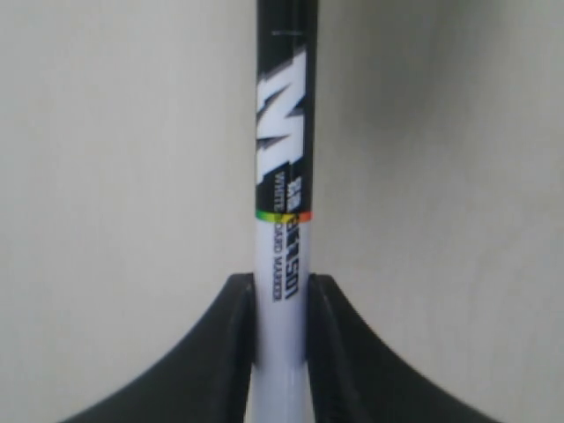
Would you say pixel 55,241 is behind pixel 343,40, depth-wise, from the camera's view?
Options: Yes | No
Yes
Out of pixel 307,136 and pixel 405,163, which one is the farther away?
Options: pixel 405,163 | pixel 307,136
pixel 405,163
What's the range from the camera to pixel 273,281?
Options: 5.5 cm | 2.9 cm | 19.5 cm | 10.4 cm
10.4 cm
